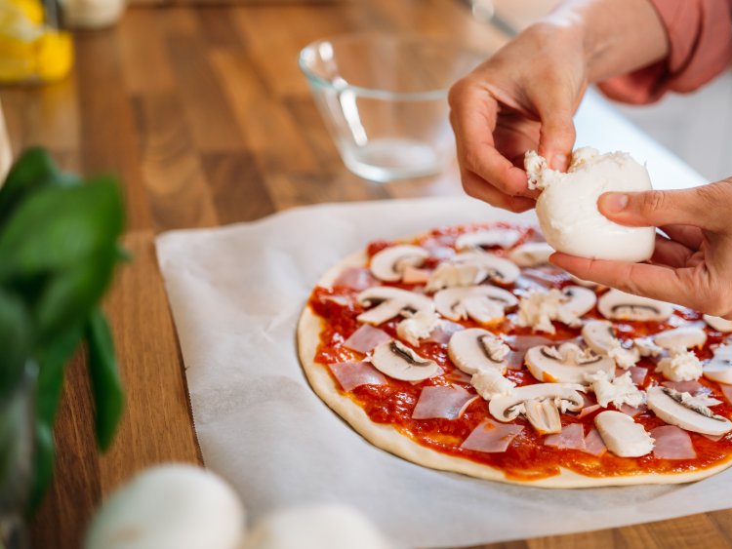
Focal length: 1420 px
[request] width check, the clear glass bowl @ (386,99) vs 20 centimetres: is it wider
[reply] No
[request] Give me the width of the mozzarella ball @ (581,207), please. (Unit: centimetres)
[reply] Roughly 6.7 centimetres
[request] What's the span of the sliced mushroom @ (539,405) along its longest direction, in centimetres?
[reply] Roughly 5.3 centimetres
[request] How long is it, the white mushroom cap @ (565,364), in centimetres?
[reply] Roughly 5.2 centimetres
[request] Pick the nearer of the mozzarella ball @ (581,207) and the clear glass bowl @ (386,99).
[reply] The mozzarella ball
